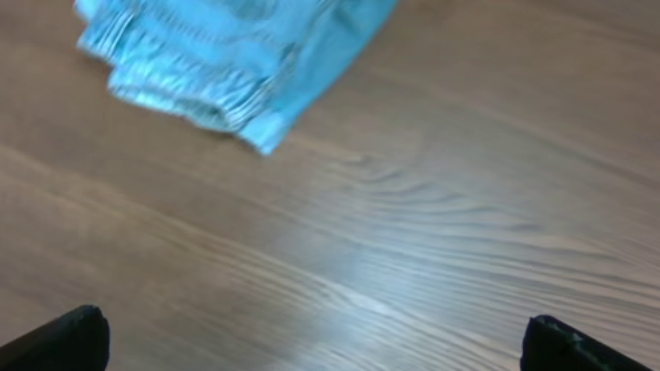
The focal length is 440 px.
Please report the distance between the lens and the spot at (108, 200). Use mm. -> about 388 mm
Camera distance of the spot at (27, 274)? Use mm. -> about 368 mm
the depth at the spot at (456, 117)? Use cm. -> about 45 cm
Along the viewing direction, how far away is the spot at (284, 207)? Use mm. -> about 406 mm
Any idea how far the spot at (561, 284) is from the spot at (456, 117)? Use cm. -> about 19 cm
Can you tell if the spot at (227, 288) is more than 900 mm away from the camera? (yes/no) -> no
